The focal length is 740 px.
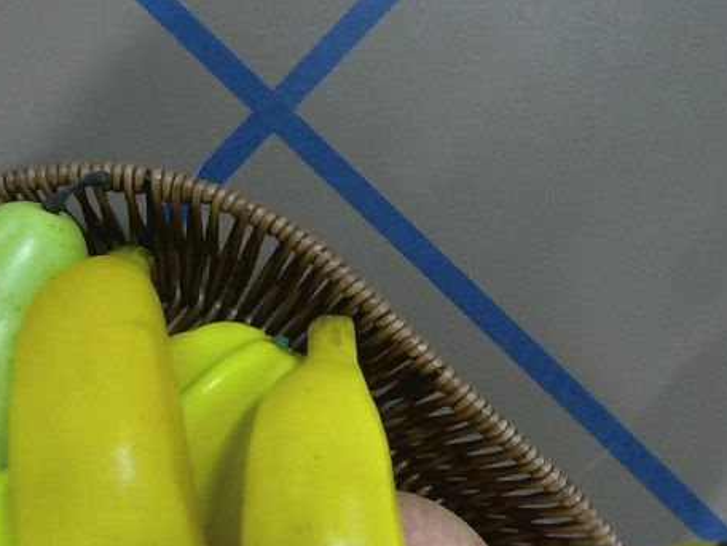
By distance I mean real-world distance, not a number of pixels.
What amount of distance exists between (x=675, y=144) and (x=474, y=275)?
0.082 metres

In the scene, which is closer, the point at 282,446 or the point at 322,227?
the point at 282,446

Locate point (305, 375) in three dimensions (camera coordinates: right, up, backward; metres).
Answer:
(-0.014, -0.024, -0.175)

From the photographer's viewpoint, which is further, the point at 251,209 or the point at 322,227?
the point at 322,227

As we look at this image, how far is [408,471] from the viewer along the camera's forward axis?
0.805 ft

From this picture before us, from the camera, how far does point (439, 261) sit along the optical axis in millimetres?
257

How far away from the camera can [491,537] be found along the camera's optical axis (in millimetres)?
243

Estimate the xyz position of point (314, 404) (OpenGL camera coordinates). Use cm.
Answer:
(-1.1, -2.9, -16.5)

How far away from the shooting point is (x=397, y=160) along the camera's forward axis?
25.4 cm

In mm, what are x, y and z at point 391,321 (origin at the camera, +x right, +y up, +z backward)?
(8, -14, -215)

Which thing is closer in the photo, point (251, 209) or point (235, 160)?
point (251, 209)

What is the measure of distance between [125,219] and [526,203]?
5.31 inches

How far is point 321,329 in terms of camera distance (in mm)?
203

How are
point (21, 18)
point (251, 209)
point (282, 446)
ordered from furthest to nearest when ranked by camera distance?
point (21, 18) > point (251, 209) > point (282, 446)

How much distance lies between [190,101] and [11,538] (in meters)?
0.149

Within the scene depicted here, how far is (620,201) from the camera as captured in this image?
0.849ft

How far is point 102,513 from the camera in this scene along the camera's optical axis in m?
0.145

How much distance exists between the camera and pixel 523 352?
0.261 m

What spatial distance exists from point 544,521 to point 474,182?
0.111 m

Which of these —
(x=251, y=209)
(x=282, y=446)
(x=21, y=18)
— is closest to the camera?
(x=282, y=446)

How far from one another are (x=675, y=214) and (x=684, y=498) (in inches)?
3.91

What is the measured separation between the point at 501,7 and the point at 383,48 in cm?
4.2

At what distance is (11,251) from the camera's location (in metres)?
0.188
